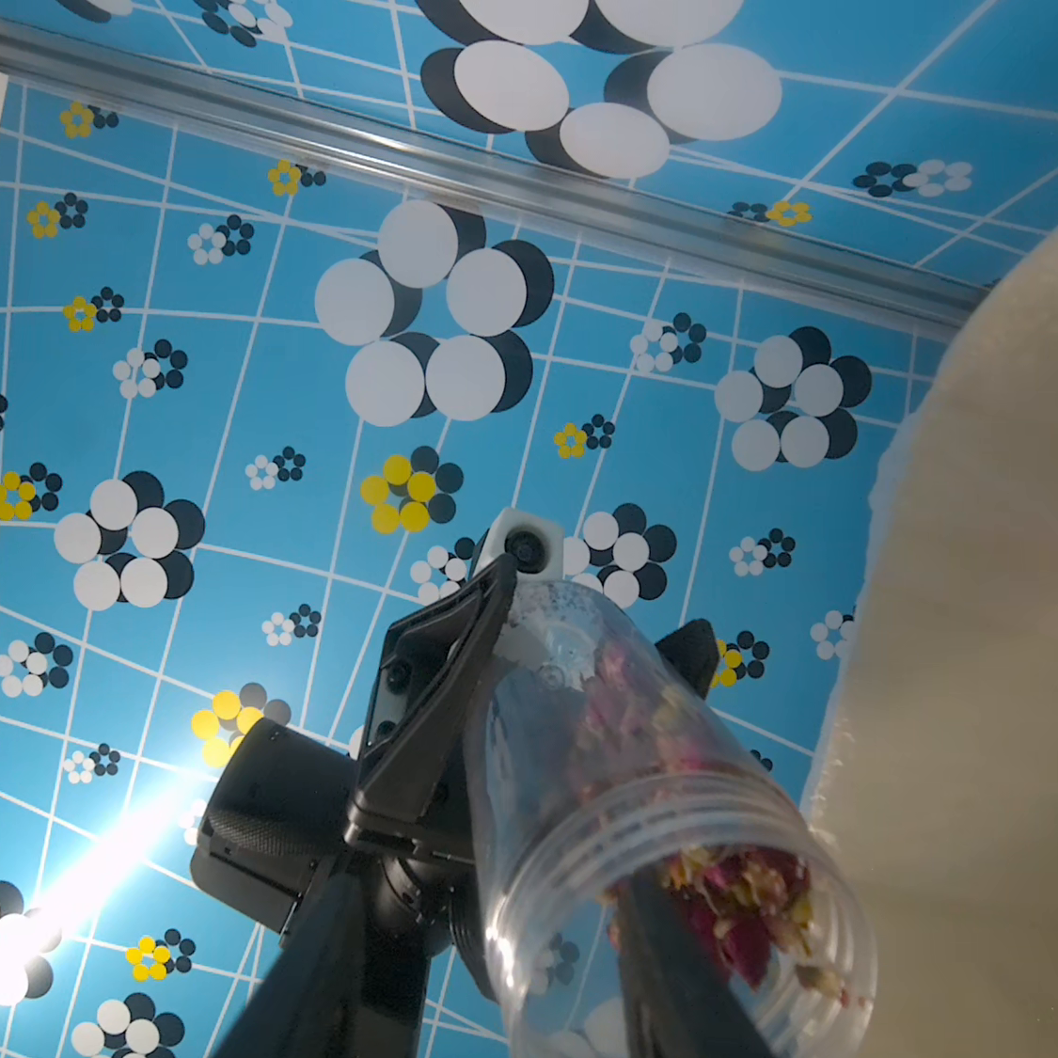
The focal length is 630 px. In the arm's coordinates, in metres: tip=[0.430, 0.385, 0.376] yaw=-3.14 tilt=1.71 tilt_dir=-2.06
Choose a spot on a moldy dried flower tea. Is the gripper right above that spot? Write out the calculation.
Moldy dried flower tea: pixel (735, 900)
Where the gripper would land: (801, 1021)
Error right in the image ≈ 0.012 m (measured in the arm's xy plane; from this camera angle, the point appears left of the landing spot)
Error up in the image ≈ 0.001 m
Image right, in the arm's axes = (cos(yaw), sin(yaw)) = (cos(-3.14), sin(-3.14)) = (-1.000, -0.002)
Image up, in the arm's axes = (-sin(yaw), cos(yaw)) = (0.002, -1.000)
Move = error right · image right + error up · image up = 0.012 · (-1.000, -0.002) + 0.001 · (0.002, -1.000) = (-0.012, -0.001) m
Target = tip + move = (0.430, 0.385) + (-0.012, -0.001) = (0.418, 0.384) m
Length of the move = √((-0.012)² + (-0.001)²) = 0.012 m
Lined up (within 0.02 m)? 0.012 < 0.02, so yes
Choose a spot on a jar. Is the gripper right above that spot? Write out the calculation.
Jar: pixel (630, 782)
Where the gripper would land: (801, 1021)
Error right in the image ≈ 0.021 m (measured in the arm's xy plane; from this camera angle, the point appears left of the landing spot)
Error up in the image ≈ 0.013 m
Image right, in the arm's axes = (cos(yaw), sin(yaw)) = (cos(-3.14), sin(-3.14)) = (-1.000, -0.002)
Image up, in the arm's axes = (-sin(yaw), cos(yaw)) = (0.002, -1.000)
Move = error right · image right + error up · image up = 0.021 · (-1.000, -0.002) + 0.013 · (0.002, -1.000) = (-0.021, -0.013) m
Target = tip + move = (0.430, 0.385) + (-0.021, -0.013) = (0.409, 0.372) m
Length of the move = √((-0.021)² + (-0.013)²) = 0.025 m
Lined up (within 0.02 m)? 0.025 ≥ 0.02, so no
